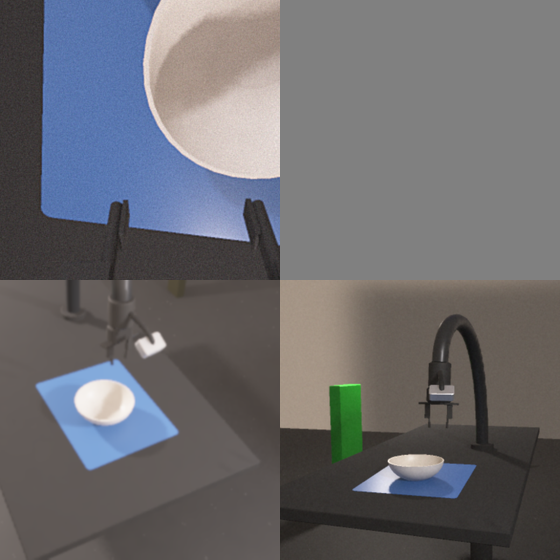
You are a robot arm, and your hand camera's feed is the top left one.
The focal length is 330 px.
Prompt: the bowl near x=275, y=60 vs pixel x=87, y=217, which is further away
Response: Pixel x=87, y=217.

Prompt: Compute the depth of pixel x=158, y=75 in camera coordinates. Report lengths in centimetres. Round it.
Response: 21 centimetres.

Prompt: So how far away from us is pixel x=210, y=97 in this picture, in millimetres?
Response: 248 millimetres.

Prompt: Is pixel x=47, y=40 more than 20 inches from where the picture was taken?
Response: No.

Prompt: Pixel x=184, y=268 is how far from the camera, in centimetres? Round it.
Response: 37 centimetres.

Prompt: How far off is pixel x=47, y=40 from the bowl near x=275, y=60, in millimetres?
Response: 163 millimetres.

